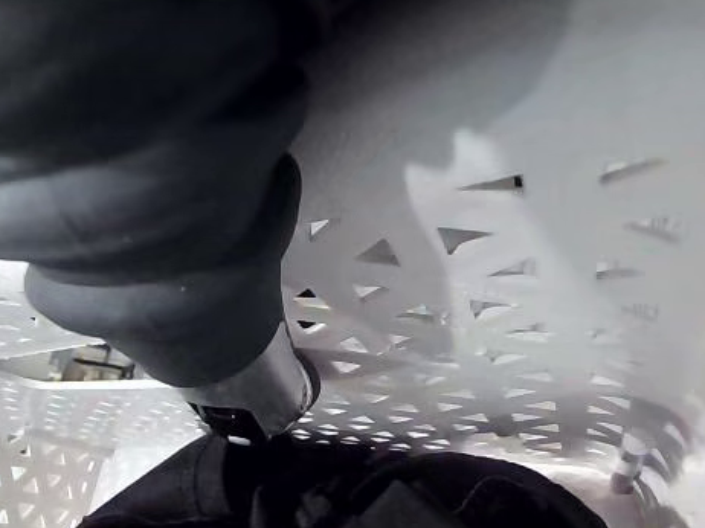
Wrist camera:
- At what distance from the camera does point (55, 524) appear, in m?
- Approximately 0.218 m.
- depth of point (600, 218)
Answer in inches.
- Approximately 2.7 in.
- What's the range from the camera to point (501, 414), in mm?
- Approximately 131 mm.
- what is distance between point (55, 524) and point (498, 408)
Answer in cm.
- Approximately 24.1 cm.
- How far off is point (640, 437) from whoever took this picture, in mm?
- Approximately 131 mm.
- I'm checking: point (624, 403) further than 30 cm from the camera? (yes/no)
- No.
